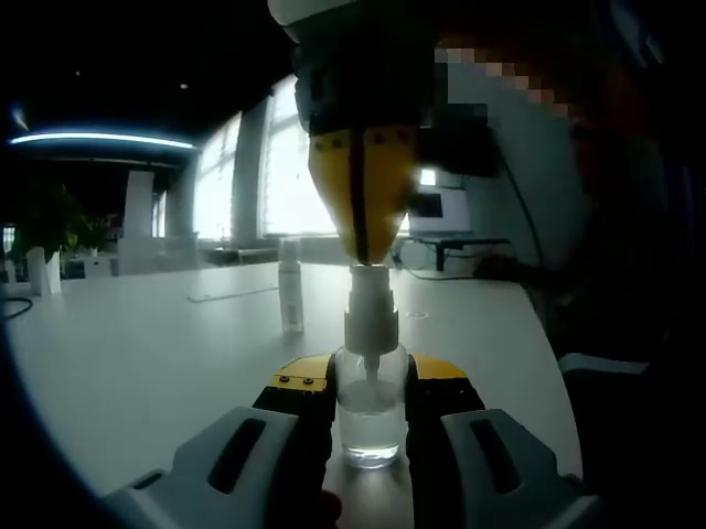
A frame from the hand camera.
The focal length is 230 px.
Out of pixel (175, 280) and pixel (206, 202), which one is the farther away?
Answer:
pixel (206, 202)
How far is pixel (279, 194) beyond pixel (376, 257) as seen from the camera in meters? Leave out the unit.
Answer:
2.013
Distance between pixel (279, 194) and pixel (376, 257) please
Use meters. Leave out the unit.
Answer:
2.212
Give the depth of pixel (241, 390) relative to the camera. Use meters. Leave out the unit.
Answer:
0.151
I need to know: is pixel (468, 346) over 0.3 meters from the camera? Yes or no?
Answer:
No.
